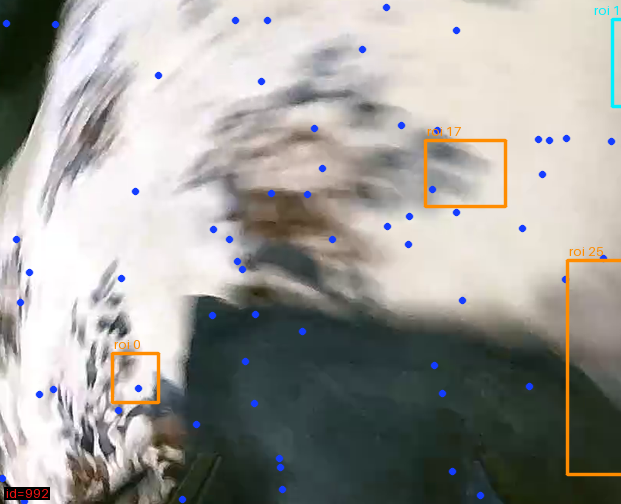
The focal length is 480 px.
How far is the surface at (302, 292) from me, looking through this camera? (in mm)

327

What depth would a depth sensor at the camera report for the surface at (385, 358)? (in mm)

281

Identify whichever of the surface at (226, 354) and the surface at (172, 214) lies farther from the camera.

surface at (172, 214)

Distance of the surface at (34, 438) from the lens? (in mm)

541

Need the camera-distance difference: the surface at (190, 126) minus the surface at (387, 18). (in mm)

108

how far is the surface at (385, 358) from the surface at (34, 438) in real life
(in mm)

534

